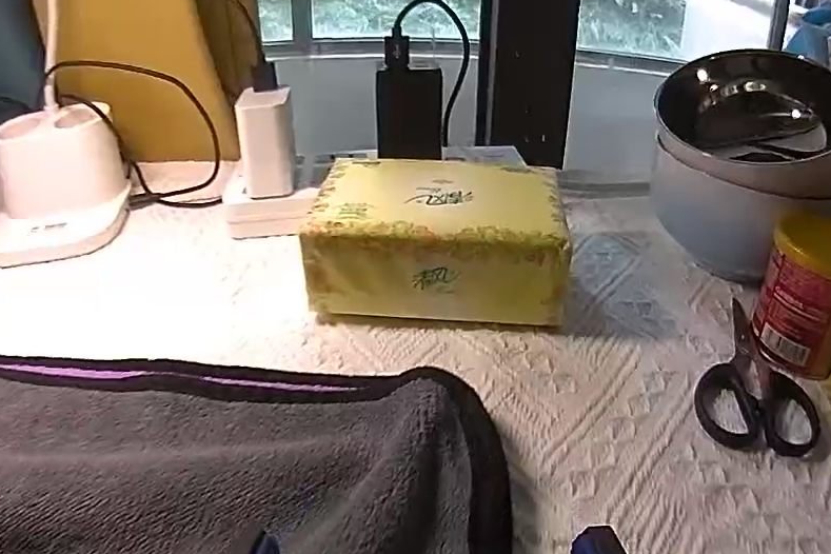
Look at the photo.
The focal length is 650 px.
Need depth of the red can located at <817, 291> from the camera. 249 millimetres
i wonder if the yellow tissue box located at <438, 237> is wider than 70 millimetres yep
distance from camera to the yellow tissue box located at <438, 237>? 275 millimetres
